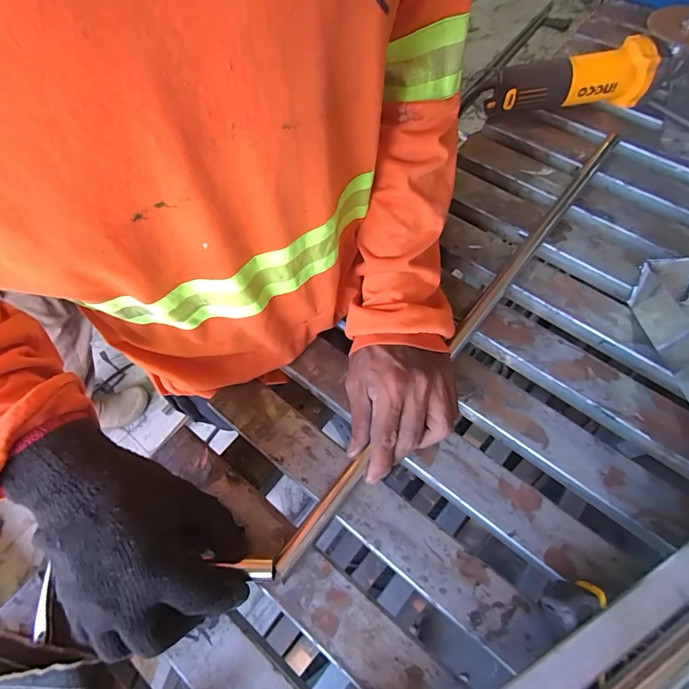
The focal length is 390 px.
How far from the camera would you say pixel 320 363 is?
1.296ft

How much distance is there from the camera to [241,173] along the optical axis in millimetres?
209

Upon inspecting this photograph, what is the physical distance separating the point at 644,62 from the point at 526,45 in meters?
2.17

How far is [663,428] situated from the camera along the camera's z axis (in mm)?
361

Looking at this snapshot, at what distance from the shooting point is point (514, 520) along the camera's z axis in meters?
0.33

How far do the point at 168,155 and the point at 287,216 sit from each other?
0.08m

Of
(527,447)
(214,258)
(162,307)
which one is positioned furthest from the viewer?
(527,447)

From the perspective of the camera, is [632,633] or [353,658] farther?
[353,658]

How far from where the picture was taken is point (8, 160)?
6.04 inches

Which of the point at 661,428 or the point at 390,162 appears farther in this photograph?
the point at 661,428

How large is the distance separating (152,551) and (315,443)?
0.15 m

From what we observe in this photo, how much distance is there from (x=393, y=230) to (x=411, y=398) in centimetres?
14.4

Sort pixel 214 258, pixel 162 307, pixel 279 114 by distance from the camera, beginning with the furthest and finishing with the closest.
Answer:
pixel 162 307 → pixel 214 258 → pixel 279 114

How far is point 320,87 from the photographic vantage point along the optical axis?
19.9 cm

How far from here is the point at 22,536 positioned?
3.676 feet

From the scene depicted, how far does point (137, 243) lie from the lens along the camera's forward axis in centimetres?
21.5

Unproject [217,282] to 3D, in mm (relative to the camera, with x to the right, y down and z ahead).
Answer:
(-87, -42, 269)

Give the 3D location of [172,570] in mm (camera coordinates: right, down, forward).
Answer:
(-107, 141, 245)

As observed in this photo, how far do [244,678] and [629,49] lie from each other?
799mm

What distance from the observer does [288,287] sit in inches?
12.13

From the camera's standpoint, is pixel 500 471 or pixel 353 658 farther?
pixel 500 471

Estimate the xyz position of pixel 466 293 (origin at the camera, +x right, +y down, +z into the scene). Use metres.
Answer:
(0.134, -0.056, 0.434)

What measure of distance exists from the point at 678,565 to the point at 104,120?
41.8 cm
